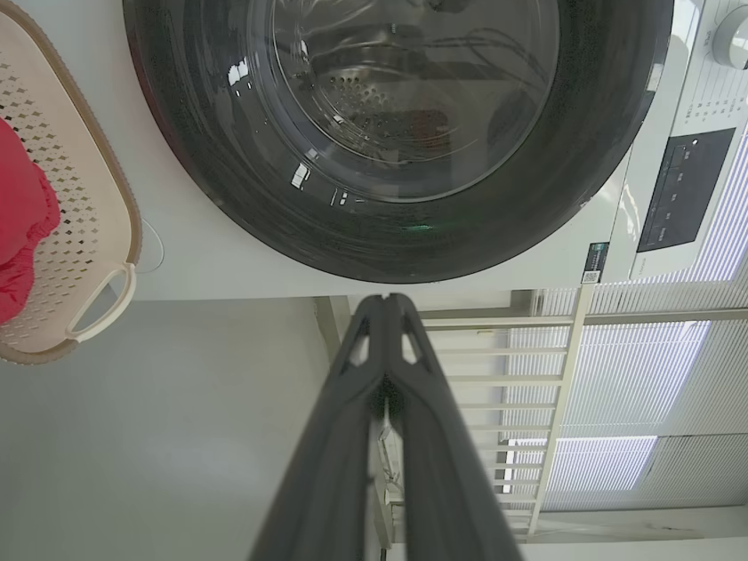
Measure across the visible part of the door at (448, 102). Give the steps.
Actual size ≈ 48.7 cm
Opposite edges: (147, 102), (649, 102)
Size in the image = 649 - 147 = 502 px
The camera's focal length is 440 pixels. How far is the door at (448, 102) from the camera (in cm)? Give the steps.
Depth = focal length × actual size / size in the image = 440 × 48.7 / 502 = 42.7 cm
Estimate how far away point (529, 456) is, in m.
2.453
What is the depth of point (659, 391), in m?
2.046
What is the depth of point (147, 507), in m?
0.726
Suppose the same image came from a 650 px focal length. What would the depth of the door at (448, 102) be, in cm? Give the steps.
Depth = focal length × actual size / size in the image = 650 × 48.7 / 502 = 63.1 cm
